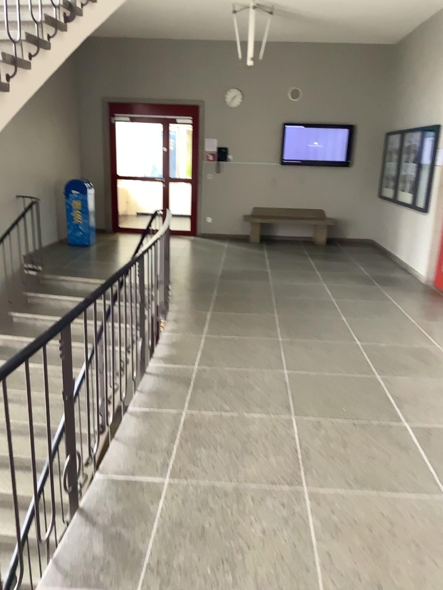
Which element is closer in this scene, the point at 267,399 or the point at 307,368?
the point at 267,399

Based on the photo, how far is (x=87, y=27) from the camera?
394 centimetres

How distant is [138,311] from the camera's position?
11.2 ft

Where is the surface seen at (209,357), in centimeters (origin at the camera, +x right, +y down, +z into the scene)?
(-9, 55, 395)

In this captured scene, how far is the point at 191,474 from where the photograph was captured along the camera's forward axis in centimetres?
250

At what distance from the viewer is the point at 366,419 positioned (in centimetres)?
307

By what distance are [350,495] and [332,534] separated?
0.30 m

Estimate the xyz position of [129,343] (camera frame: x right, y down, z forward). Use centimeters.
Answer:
(-60, 36, 319)

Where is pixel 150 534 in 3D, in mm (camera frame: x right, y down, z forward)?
(-303, 1056, 2100)

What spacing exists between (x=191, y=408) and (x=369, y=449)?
1.11 metres

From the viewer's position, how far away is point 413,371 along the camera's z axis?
380 cm

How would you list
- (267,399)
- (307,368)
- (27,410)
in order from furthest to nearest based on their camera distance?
(307,368) > (267,399) > (27,410)

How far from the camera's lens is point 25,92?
3.11 m

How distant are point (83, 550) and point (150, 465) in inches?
24.4

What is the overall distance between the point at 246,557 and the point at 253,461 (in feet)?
2.15

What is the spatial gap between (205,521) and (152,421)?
0.91m

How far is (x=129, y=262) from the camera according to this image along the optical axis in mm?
3234

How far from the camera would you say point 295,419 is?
3.05 m

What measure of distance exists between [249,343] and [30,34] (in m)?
2.79

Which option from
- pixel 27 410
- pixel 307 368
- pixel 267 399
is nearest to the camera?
pixel 27 410

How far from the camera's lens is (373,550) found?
204 cm

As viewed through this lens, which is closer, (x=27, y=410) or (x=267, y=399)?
(x=27, y=410)
